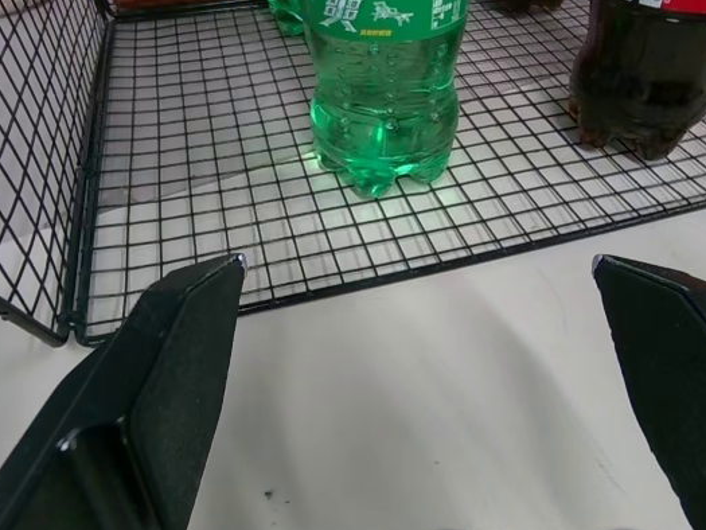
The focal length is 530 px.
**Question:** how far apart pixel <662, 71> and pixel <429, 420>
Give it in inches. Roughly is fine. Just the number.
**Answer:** 7

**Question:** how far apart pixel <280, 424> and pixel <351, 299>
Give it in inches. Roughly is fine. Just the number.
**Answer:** 2

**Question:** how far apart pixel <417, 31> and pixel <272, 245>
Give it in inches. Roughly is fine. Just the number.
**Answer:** 4

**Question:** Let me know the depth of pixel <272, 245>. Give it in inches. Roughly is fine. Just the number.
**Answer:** 8

